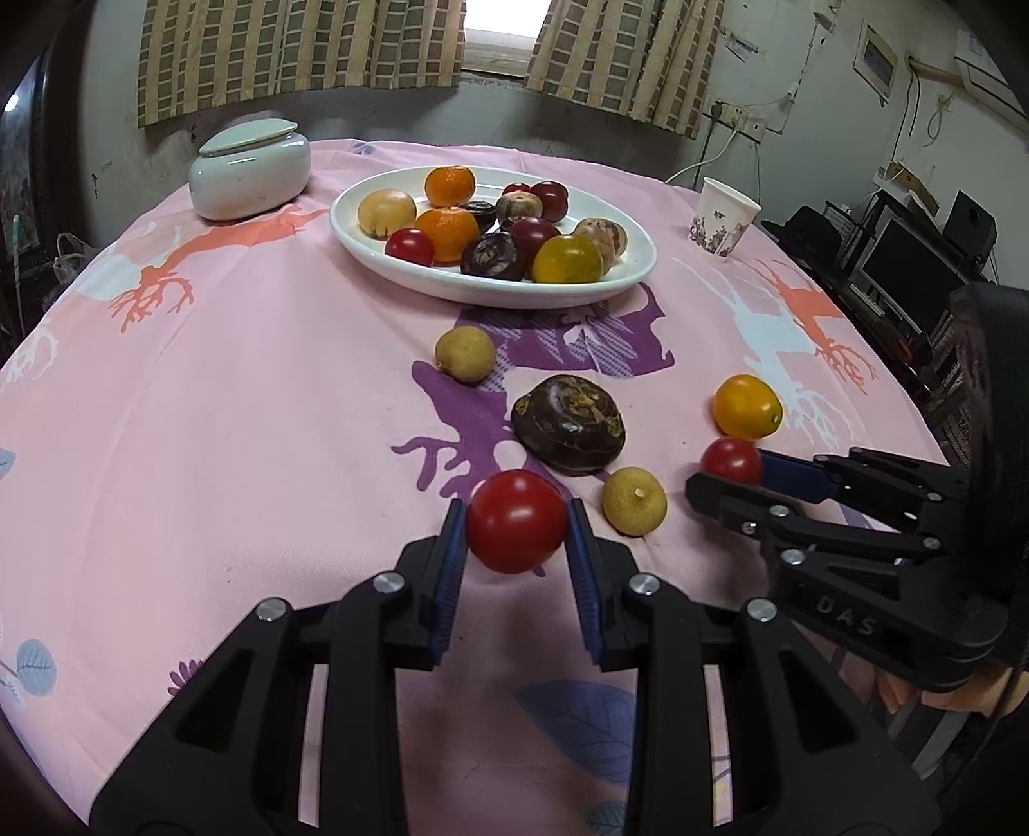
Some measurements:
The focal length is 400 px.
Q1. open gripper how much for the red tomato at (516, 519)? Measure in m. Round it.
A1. Somewhere near 0.03 m.

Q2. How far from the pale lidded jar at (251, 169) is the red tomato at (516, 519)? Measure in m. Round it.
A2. 0.38 m

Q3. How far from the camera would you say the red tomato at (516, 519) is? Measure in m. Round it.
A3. 0.11 m.

